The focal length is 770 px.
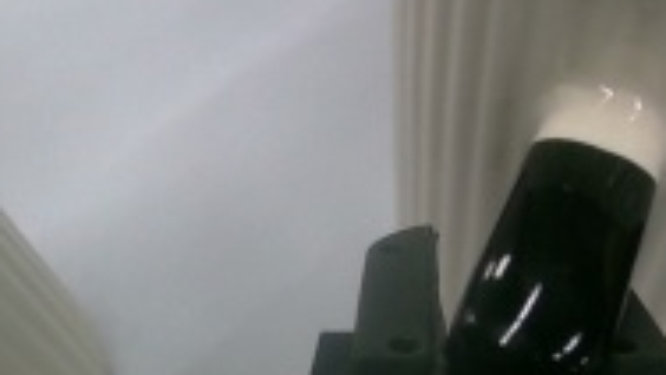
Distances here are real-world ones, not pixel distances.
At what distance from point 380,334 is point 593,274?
2.3 centimetres

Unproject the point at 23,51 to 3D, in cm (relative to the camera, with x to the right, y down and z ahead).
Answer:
(-9.1, -4.0, 24.1)

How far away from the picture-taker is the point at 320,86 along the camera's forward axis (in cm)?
21.8

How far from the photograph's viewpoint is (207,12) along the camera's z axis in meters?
0.24

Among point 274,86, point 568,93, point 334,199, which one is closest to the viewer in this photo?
point 568,93

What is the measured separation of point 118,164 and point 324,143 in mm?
54

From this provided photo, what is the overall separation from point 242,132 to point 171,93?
0.03 meters

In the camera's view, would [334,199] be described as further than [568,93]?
Yes

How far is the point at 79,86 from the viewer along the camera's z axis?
22.9 centimetres

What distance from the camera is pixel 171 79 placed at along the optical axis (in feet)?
0.74

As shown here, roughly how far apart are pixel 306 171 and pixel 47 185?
0.07 m

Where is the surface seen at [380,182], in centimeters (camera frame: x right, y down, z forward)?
(1.3, -0.1, 19.7)

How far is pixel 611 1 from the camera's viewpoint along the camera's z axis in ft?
0.24

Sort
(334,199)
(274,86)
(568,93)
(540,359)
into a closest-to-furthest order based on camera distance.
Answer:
(540,359), (568,93), (334,199), (274,86)

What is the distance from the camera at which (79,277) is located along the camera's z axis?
19.0 centimetres

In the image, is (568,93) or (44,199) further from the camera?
(44,199)

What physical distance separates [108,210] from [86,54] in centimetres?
5.9

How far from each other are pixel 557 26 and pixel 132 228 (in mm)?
138

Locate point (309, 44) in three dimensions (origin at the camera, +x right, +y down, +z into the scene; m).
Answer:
(-0.006, -0.041, 0.229)

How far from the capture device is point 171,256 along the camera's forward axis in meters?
0.19

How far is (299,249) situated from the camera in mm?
187

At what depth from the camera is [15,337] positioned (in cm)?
13.1

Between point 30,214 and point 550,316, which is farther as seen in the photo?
point 30,214
